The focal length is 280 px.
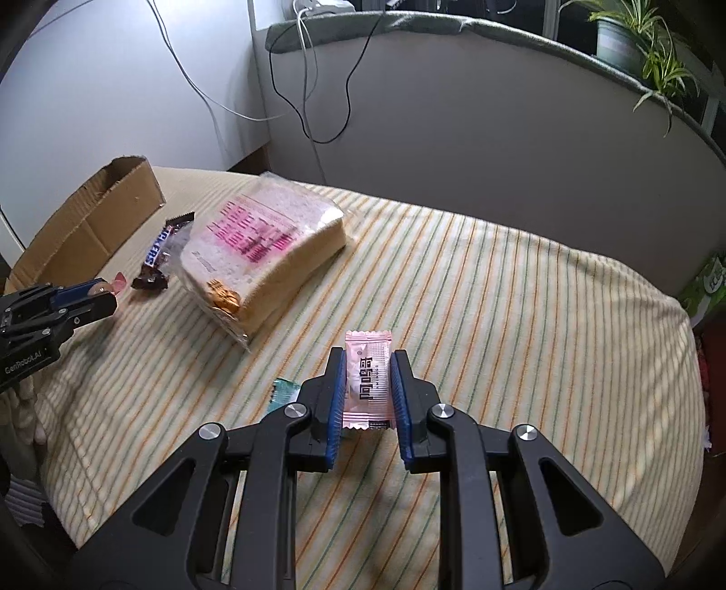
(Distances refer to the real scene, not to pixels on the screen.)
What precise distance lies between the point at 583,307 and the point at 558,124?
0.381 m

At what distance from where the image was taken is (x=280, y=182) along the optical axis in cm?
19.9

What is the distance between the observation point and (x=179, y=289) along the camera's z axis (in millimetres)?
185

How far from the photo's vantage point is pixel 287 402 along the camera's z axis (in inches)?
5.23

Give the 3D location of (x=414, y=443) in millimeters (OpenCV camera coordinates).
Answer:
(14, 44, 69)

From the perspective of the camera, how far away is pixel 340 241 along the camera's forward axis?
0.631 feet

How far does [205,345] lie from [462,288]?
0.560 ft

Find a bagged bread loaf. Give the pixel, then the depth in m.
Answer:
(263, 248), 0.163 m

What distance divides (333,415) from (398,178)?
57.4 cm

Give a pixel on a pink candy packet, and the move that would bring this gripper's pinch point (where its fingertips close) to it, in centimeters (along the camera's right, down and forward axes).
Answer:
(366, 379), offset (0.0, 0.4, -1.1)

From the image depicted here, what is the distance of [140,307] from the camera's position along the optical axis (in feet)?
0.575

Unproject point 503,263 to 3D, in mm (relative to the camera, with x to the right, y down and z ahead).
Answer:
(101, -17, 184)

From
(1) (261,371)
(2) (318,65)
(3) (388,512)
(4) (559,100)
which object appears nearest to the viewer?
(3) (388,512)

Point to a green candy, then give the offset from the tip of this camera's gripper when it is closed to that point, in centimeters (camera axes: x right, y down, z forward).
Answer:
(282, 393), offset (-4.4, 2.0, 0.7)

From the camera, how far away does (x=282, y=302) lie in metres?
0.173

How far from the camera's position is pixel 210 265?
6.12 inches

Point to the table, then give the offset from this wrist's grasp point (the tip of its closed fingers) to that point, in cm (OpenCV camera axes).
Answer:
[522, 318], offset (10.0, -1.6, 2.9)

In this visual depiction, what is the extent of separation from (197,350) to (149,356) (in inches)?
1.75

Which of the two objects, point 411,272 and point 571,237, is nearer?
point 411,272

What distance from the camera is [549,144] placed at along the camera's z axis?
366 millimetres

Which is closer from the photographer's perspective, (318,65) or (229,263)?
(229,263)
